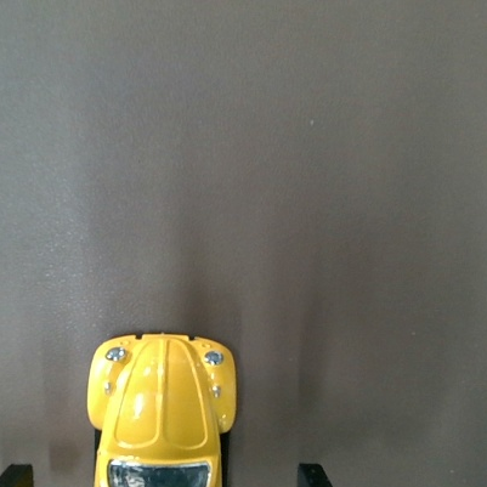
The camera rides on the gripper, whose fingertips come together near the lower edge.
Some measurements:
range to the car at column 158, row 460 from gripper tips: 33 mm.
